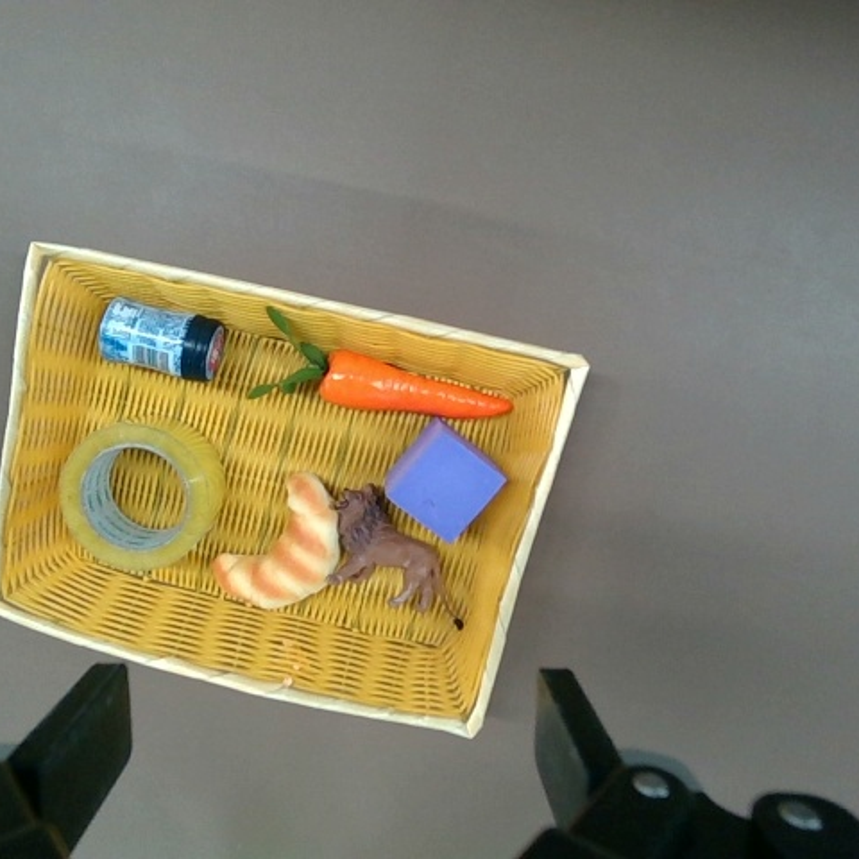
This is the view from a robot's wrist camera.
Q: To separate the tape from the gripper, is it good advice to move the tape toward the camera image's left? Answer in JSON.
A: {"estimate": "yes"}
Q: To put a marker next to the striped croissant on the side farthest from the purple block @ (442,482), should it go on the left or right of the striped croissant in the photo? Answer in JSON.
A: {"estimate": "left"}
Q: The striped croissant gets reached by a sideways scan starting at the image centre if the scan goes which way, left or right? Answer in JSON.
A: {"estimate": "left"}
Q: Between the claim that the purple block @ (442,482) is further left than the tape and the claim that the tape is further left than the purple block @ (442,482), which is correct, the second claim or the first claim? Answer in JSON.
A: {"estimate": "the second claim"}
